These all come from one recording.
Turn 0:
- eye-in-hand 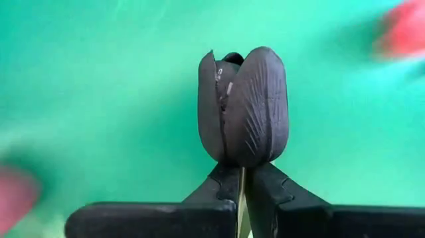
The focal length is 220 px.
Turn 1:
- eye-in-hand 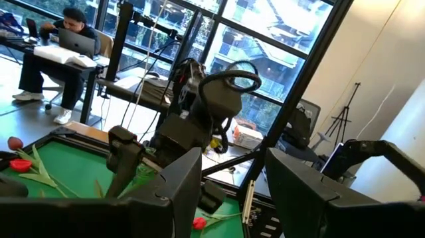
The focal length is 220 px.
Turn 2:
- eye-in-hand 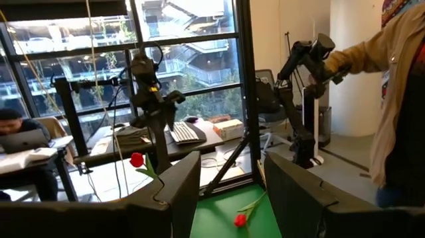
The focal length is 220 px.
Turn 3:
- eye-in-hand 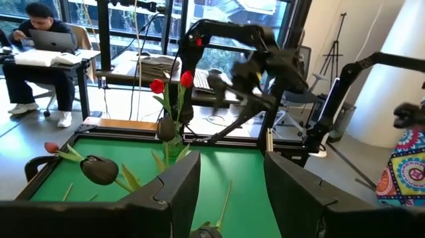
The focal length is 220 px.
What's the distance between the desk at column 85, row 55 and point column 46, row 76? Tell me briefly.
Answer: approx 44.4cm
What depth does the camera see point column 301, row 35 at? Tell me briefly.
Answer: I'd say 71.5cm.
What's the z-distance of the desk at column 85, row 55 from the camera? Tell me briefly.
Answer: Approximately 205.7cm.
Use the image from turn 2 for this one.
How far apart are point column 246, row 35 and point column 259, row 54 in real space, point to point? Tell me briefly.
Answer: I'd say 284.4cm.
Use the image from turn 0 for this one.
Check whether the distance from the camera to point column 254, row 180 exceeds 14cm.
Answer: nope
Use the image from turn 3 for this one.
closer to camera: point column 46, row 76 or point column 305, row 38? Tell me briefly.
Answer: It's point column 46, row 76.
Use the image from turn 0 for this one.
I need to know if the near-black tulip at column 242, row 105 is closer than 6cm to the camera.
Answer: nope
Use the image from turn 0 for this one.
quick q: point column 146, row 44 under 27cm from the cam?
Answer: yep
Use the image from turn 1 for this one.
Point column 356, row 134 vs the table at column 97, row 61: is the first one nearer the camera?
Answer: nope
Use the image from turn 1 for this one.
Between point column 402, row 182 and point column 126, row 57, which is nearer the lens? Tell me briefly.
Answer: It looks like point column 402, row 182 is nearer.
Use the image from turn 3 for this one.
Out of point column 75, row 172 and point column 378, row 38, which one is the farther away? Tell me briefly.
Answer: I'd go with point column 378, row 38.
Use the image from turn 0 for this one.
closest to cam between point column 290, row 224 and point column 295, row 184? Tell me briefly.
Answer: Point column 290, row 224 is closer.
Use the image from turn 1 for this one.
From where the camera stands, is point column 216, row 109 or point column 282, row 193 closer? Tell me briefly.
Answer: That's point column 282, row 193.
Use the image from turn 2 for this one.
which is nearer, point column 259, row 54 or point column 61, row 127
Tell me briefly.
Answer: The closer one is point column 61, row 127.
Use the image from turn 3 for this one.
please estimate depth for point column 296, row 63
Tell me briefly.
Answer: Somewhere near 51.2cm.
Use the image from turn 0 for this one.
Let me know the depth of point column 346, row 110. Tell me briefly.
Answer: Around 16.6cm.
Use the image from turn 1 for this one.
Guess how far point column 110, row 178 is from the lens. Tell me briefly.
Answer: The depth is 69.6cm.
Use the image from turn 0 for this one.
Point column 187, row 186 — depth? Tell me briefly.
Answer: The camera is 16.0cm from point column 187, row 186.
